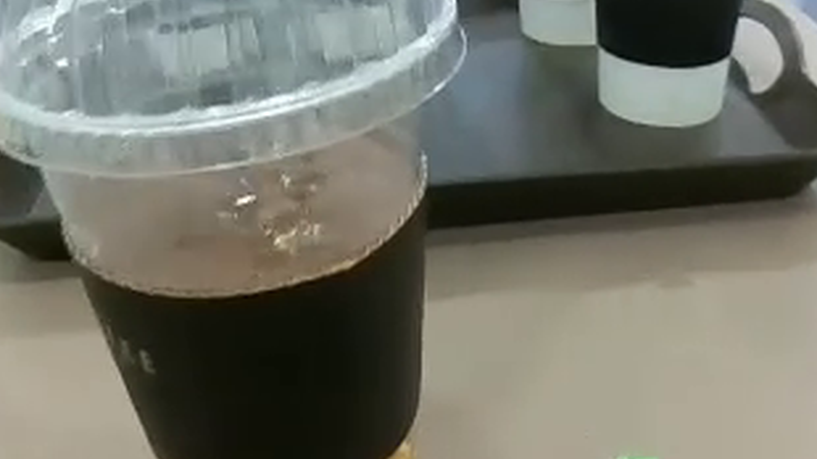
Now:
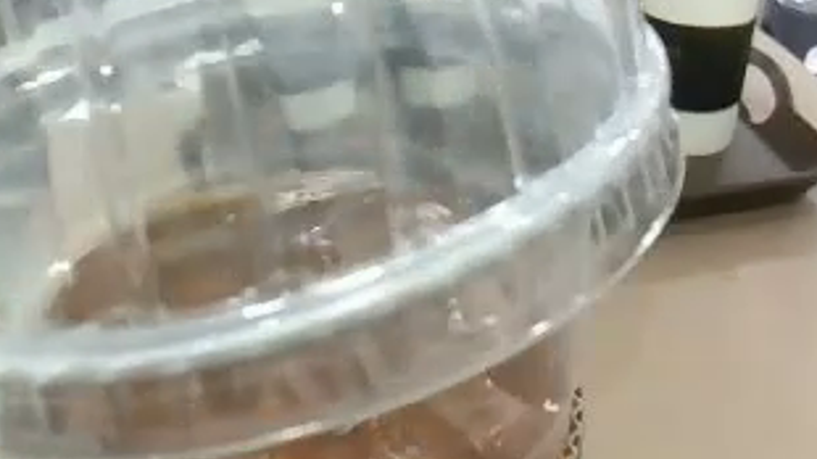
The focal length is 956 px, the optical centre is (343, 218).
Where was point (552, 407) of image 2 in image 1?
moved
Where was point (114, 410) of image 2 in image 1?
moved
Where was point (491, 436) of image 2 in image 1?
moved
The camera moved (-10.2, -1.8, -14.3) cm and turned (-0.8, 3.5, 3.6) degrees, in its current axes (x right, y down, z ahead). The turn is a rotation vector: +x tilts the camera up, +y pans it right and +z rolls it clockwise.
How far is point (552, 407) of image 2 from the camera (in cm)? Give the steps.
Match in image 1: it moved, so can't triangulate
Depth by eye ≈ 8.8 cm
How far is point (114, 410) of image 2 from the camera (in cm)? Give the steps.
Match in image 1: it moved, so can't triangulate
Depth by eye ≈ 7.2 cm
